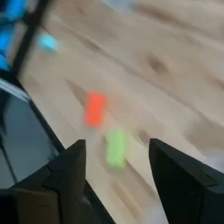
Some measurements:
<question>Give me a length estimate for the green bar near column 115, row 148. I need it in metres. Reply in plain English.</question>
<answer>Measured along its longest side, the green bar near column 115, row 148 is about 0.070 metres.</answer>
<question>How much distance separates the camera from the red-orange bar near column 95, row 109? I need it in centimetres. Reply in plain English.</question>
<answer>The z-distance from the camera to the red-orange bar near column 95, row 109 is 38.8 centimetres.</answer>
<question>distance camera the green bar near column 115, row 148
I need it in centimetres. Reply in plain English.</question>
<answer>In this image, the depth of the green bar near column 115, row 148 is roughly 34.8 centimetres.</answer>
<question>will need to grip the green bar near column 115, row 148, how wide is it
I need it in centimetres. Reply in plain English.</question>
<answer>The green bar near column 115, row 148 is approximately 4.0 centimetres in width.</answer>
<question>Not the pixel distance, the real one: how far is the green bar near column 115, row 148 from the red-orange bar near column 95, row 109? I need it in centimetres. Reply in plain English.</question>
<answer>The actual distance between the green bar near column 115, row 148 and the red-orange bar near column 95, row 109 is close to 8.7 centimetres.</answer>
